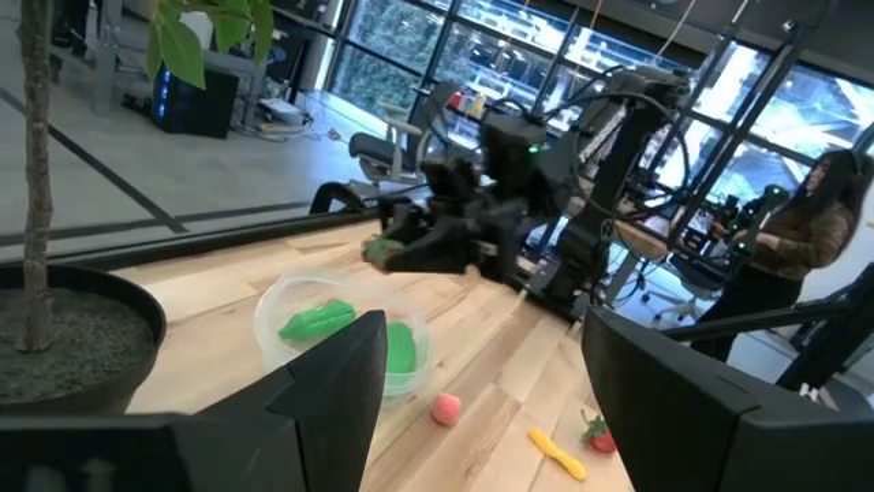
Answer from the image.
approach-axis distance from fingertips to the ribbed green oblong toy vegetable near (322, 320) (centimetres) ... 31.0
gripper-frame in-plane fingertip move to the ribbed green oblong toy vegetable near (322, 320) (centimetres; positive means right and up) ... -13.4, -16.9
